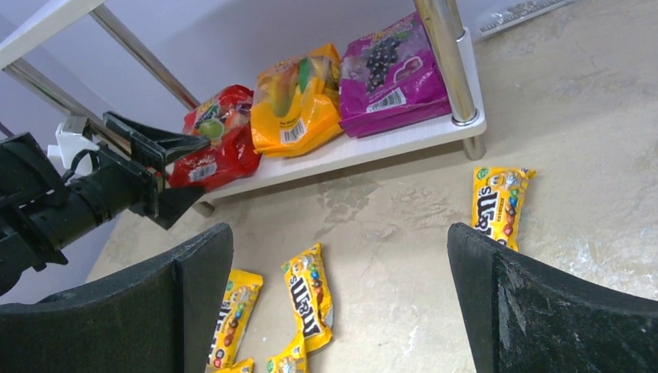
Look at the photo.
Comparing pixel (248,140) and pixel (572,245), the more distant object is pixel (248,140).
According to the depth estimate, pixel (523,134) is 432 millimetres from the camera.
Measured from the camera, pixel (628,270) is 301 millimetres away.
